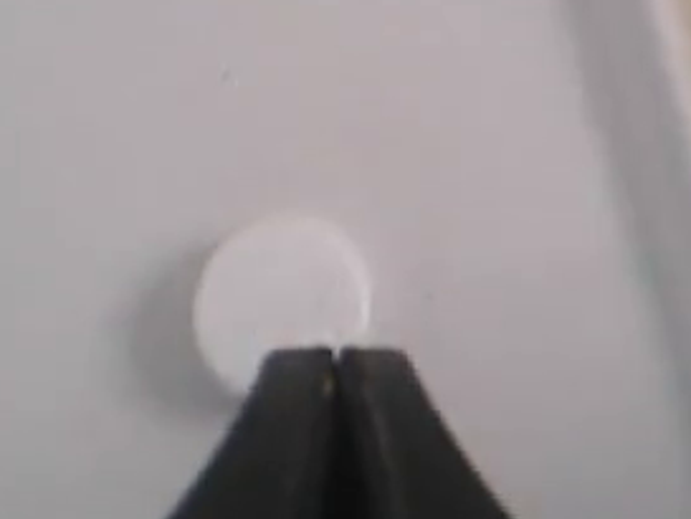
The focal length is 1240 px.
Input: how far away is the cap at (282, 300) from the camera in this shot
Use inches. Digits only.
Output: 11
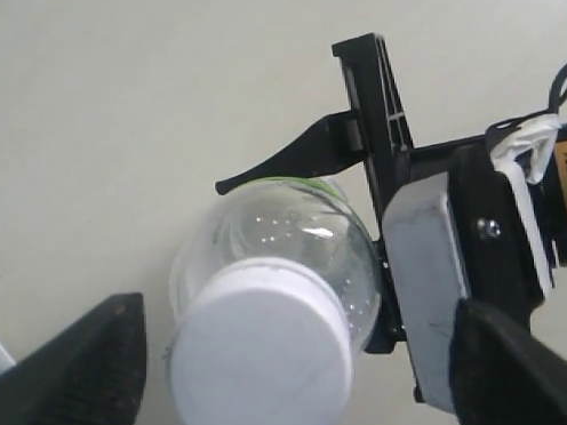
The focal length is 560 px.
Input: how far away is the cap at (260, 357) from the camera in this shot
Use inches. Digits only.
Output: 5
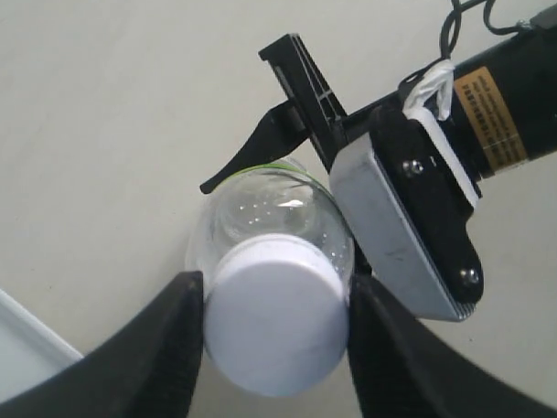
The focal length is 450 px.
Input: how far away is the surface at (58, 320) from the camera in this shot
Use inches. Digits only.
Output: 13
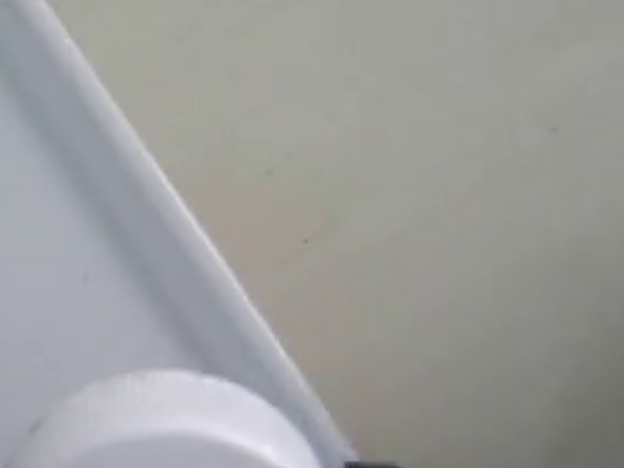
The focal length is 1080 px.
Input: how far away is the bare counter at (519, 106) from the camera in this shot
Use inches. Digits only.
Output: 10
